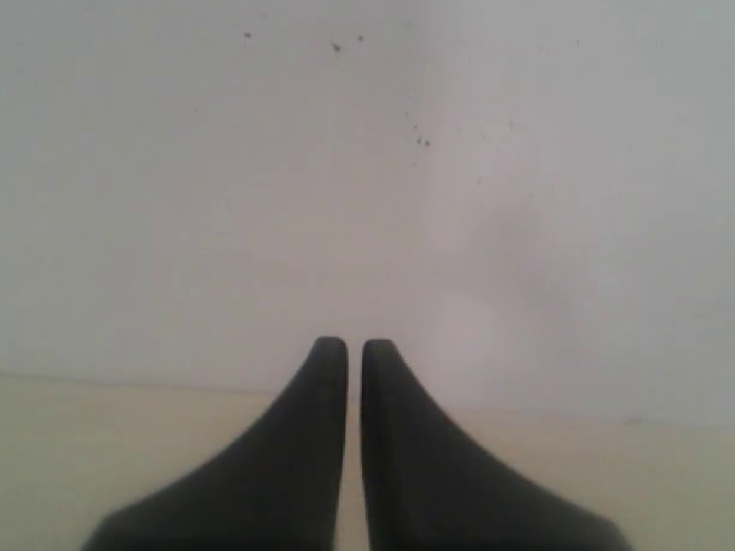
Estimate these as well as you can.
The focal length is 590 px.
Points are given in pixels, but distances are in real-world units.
The distance from point 75,359 to point 495,42 is 52.6 centimetres.
The range from the camera to point 86,311 is 60.0 centimetres.
Point 685,422 sits 68.2 centimetres from the camera.
The range from the camera to point 604,466 is 60.4 centimetres.
